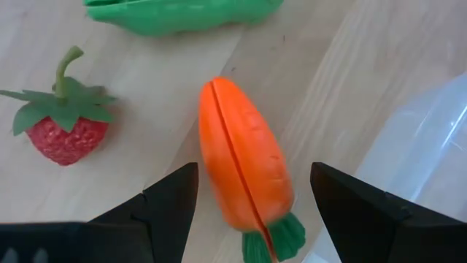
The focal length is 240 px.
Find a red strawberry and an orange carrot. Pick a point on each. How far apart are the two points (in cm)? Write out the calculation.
Red strawberry: pixel (66, 125), depth ≈ 8.9 cm
Orange carrot: pixel (244, 161), depth ≈ 9.6 cm
Difference across the image ≈ 7.0 cm
Depth difference = 9.6 − 8.9 = 0.7 cm
Distance = √(difference across the image² + depth difference²) = √(7.0² + 0.7²) = 7.0 cm
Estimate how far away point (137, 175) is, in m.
0.13
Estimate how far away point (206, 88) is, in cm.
10.8
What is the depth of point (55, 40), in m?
0.12
